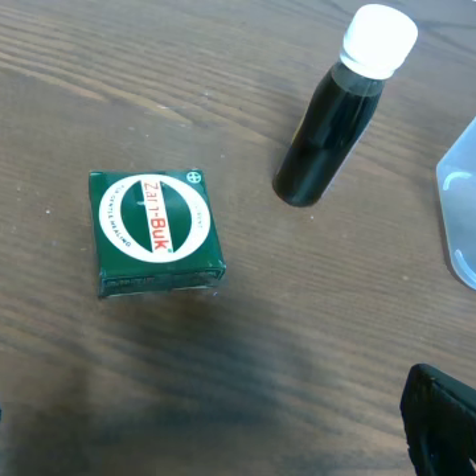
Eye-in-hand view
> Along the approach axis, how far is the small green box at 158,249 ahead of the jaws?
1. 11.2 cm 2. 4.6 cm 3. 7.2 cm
1. 11.2 cm
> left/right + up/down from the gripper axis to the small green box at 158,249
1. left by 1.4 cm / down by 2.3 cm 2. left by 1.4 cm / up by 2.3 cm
1. left by 1.4 cm / down by 2.3 cm
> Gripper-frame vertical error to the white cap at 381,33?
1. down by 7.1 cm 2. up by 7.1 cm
2. up by 7.1 cm
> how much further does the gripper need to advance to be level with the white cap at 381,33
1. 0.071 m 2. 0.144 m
2. 0.144 m
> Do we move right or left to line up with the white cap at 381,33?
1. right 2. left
1. right
